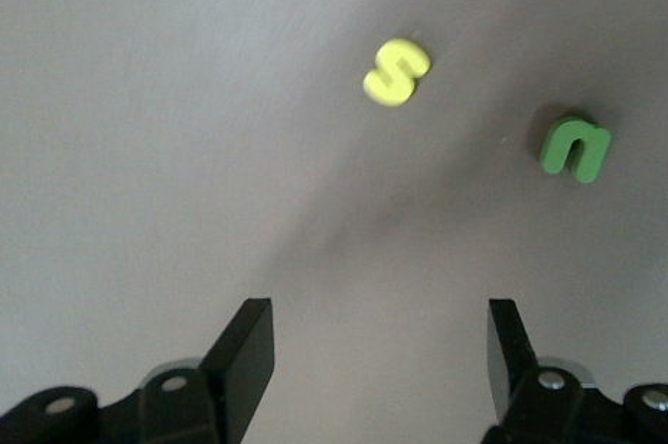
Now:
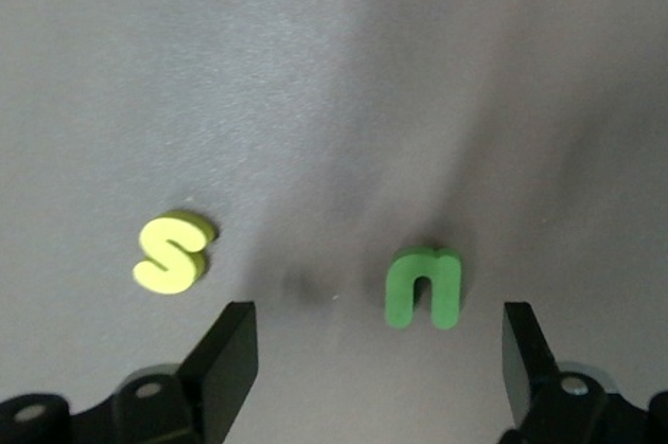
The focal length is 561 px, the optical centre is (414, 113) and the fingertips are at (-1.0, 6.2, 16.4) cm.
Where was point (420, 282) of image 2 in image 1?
[577, 142]
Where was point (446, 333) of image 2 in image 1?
[579, 187]
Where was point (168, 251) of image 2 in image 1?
[395, 71]
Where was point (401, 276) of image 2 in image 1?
[565, 135]
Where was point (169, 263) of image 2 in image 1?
[394, 79]
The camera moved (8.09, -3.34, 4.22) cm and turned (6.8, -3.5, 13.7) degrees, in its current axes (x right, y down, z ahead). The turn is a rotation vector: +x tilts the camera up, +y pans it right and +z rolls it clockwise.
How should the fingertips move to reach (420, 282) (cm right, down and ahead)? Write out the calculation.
Same point in image 1: (577, 142)
Lens distortion: small
Corrected for the turn = (577, 142) rotated by (-6.8, 3.5, -13.7) degrees = (627, 165)
Parallax in x = 627 - 420 = 207 px
Pixels from centre = 627 - 414 = 213 px
Depth = (focal length * move right - pixels from centre * move ahead) / parallax = (561 * 8.09 - 213 * 4.22) / 207 = (4538.49 - 898.86) / 207 = 3639.63 / 207 = 17.6 cm
Right of the camera = (x - centre x) * depth / focal length = (420 - 414) * 17.6 / 561 = 0.2 cm
Down from the camera = (y - centre y) * depth / focal length = (282 - 113) * 17.6 / 561 = 5.3 cm
Offset = (right, down, depth) - fingertips = (0.2, 5.3, 17.6) - (-1.0, 6.2, 16.4) = (1.2, -0.9, 1.2) cm
Between the fingers? maybe
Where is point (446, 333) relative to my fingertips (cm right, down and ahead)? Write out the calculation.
Same point in image 1: (579, 187)
Lens distortion: small
Corrected for the turn = (579, 187) rotated by (-6.8, 3.5, -13.7) degrees = (642, 210)
Parallax in x = 642 - 446 = 196 px
Pixels from centre = 642 - 414 = 228 px
Depth = (focal length * move right - pixels from centre * move ahead) / parallax = (561 * 8.09 - 228 * 4.22) / 196 = (4538.49 - 962.16) / 196 = 3576.33 / 196 = 18.2 cm
Right of the camera = (x - centre x) * depth / focal length = (446 - 414) * 18.2 / 561 = 1.0 cm
Down from the camera = (y - centre y) * depth / focal length = (333 - 113) * 18.2 / 561 = 7.1 cm
Offset = (right, down, depth) - fingertips = (1.0, 7.1, 18.2) - (-1.0, 6.2, 16.4) = (2.0, 0.9, 1.8) cm
Between the fingers? no
